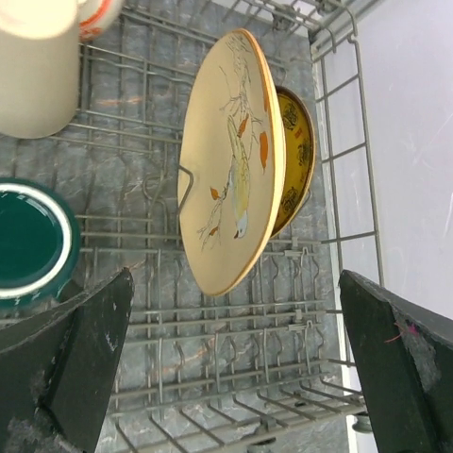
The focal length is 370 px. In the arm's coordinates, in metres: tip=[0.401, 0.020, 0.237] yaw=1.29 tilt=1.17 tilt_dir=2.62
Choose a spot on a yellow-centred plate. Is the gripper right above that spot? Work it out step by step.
Yellow-centred plate: at (298, 151)
Where the gripper would land: (117, 301)
Offset right in the picture ≈ 0.119 m
Offset up in the picture ≈ 0.124 m
Picture right, in the arm's axes = (cos(yaw), sin(yaw)) = (cos(1.29), sin(1.29)) = (0.277, 0.961)
Picture up, in the arm's axes = (-sin(yaw), cos(yaw)) = (-0.961, 0.277)
Move = offset right · picture right + offset up · picture up = 0.119 · (0.277, 0.961) + 0.124 · (-0.961, 0.277) = (-0.086, 0.149) m
Target = tip + move = (0.401, 0.020) + (-0.086, 0.149) = (0.315, 0.169) m
Length of the move = √((-0.086)² + 0.149²) = 0.172 m
Lined up (within 0.02 m)? 0.172 ≥ 0.02, so no
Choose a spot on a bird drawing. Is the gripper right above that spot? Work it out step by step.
Bird drawing: at (242, 189)
Where the gripper would land: (117, 301)
Offset right in the picture ≈ 0.064 m
Offset up in the picture ≈ 0.081 m
Picture right, in the arm's axes = (cos(yaw), sin(yaw)) = (cos(1.29), sin(1.29)) = (0.277, 0.961)
Picture up, in the arm's axes = (-sin(yaw), cos(yaw)) = (-0.961, 0.277)
Move = offset right · picture right + offset up · picture up = 0.064 · (0.277, 0.961) + 0.081 · (-0.961, 0.277) = (-0.060, 0.084) m
Target = tip + move = (0.401, 0.020) + (-0.060, 0.084) = (0.341, 0.104) m
Length of the move = √((-0.060)² + 0.084²) = 0.103 m
Lined up (within 0.02 m)? 0.103 ≥ 0.02, so no
